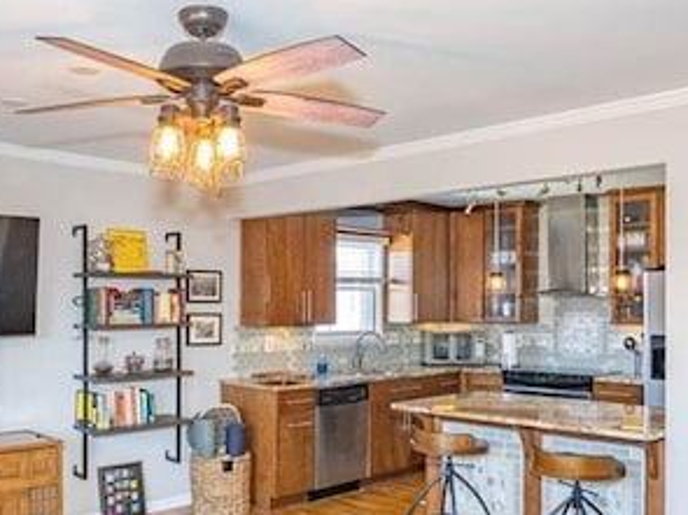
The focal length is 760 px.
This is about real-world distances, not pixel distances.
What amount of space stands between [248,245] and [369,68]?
118 inches

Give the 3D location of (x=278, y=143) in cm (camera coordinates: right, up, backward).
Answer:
(-42, 69, -470)

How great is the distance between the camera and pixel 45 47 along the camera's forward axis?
288 cm

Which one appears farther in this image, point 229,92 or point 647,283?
point 647,283

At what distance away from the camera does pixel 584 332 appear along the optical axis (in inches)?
286

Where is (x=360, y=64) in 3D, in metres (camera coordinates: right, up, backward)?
(0.05, 0.79, -3.23)

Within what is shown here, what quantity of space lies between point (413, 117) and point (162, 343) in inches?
101

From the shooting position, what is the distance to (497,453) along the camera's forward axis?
14.9 ft

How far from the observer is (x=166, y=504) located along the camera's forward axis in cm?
541

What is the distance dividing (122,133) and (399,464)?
3.75m

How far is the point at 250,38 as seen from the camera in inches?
113

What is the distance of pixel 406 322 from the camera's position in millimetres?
7302

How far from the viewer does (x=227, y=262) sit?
19.7 feet

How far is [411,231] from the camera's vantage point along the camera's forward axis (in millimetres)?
7238

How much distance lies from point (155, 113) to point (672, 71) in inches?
94.9

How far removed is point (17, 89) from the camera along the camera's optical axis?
343cm

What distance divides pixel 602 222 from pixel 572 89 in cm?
344

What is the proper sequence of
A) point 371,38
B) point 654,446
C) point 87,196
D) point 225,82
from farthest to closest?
1. point 87,196
2. point 654,446
3. point 371,38
4. point 225,82

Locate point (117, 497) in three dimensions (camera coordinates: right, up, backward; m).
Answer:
(-1.57, -1.67, -5.04)

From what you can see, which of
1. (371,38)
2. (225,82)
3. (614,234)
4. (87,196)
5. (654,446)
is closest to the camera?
(225,82)

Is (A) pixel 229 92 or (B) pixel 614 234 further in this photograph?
(B) pixel 614 234

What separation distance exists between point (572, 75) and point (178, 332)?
3197 mm
